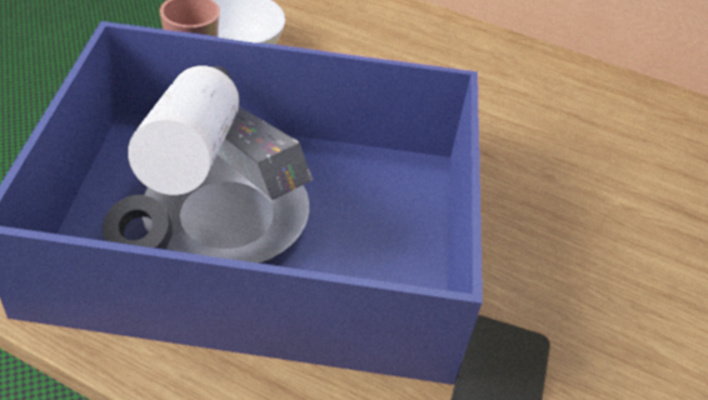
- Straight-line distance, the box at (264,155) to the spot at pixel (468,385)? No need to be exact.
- 266 mm
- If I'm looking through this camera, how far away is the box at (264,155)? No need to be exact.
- 666 mm
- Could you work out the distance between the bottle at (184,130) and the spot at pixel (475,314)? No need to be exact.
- 273 mm
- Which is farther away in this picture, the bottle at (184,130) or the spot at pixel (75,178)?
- The spot at pixel (75,178)
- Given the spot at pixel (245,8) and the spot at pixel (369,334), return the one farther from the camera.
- The spot at pixel (245,8)
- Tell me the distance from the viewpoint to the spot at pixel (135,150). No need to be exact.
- 624 mm
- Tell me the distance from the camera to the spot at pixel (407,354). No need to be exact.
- 653 mm
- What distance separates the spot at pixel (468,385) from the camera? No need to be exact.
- 671 mm
